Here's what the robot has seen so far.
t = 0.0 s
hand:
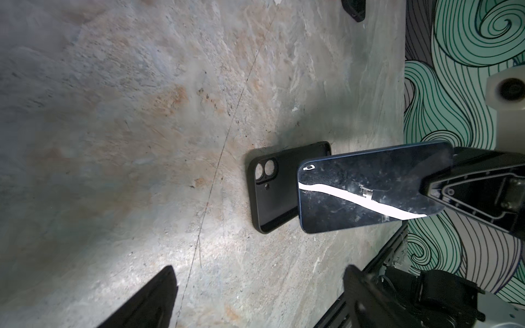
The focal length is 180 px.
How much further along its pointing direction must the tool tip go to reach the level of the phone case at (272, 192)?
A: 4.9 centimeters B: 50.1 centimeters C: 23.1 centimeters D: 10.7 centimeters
D
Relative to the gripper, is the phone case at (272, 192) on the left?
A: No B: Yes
A
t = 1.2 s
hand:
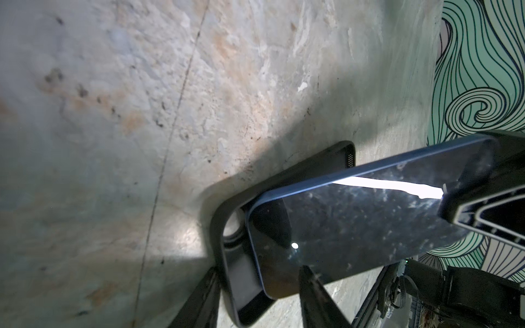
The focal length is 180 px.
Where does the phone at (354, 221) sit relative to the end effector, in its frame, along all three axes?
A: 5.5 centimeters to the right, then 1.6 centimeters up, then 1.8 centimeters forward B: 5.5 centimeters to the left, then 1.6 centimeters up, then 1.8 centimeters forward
A
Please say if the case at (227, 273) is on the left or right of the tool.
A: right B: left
B
